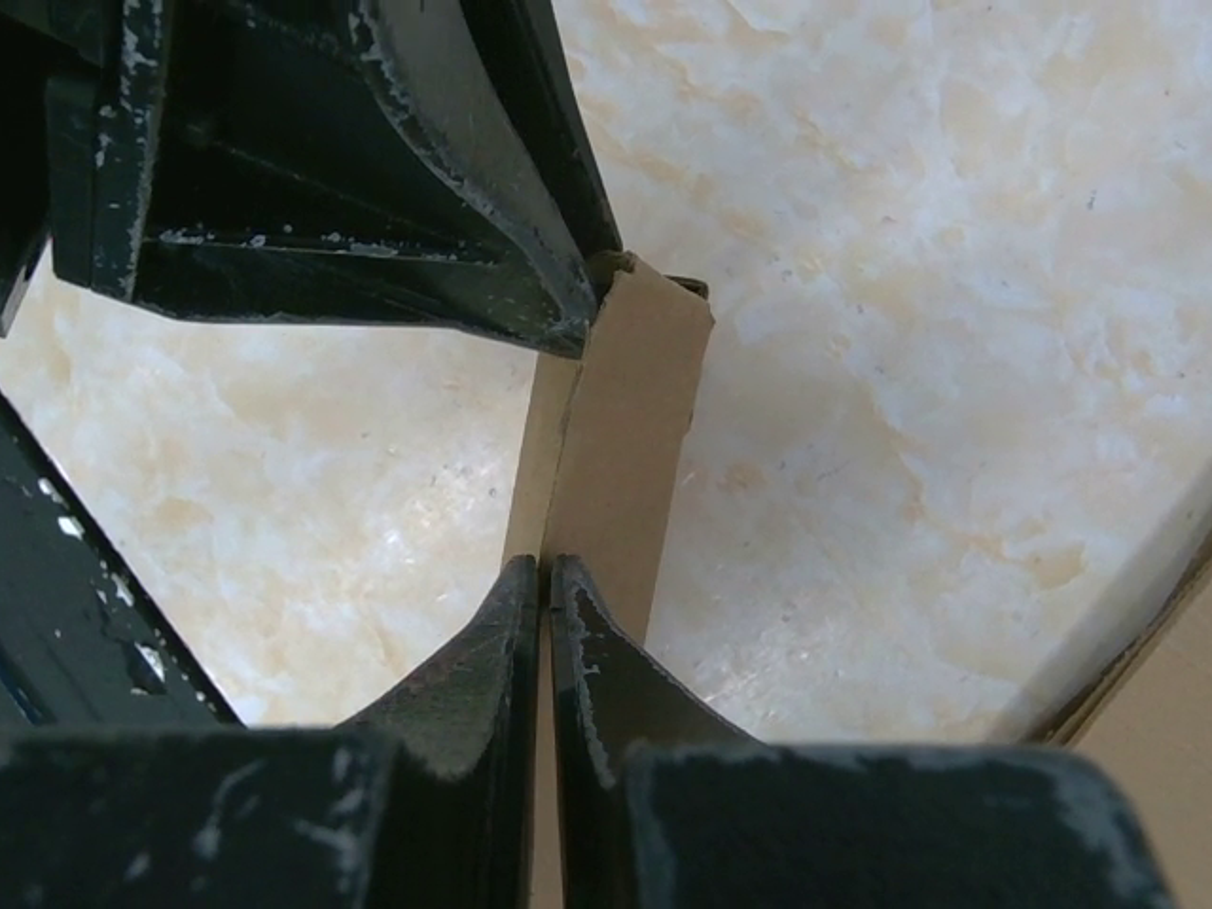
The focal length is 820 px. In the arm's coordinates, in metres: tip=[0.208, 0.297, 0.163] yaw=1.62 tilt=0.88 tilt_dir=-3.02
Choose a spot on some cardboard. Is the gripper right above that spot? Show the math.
Cardboard: pixel (612, 402)
Going straight down, the gripper lands at: (593, 518)
Error right in the picture ≈ 0.012 m
Error up in the picture ≈ 0.031 m
Picture right, in the arm's axes = (cos(yaw), sin(yaw)) = (cos(1.62), sin(1.62)) = (-0.049, 0.999)
Picture up, in the arm's axes = (-sin(yaw), cos(yaw)) = (-0.999, -0.049)
Move = error right × picture right + error up × picture up = 0.012 × (-0.049, 0.999) + 0.031 × (-0.999, -0.049) = (-0.032, 0.010) m
Target = tip + move = (0.208, 0.297) + (-0.032, 0.010) = (0.176, 0.307) m
Distance to move = √((-0.032)² + 0.010²) = 0.034 m
Lined up (within 0.02 m)? 0.034 ≥ 0.02, so no
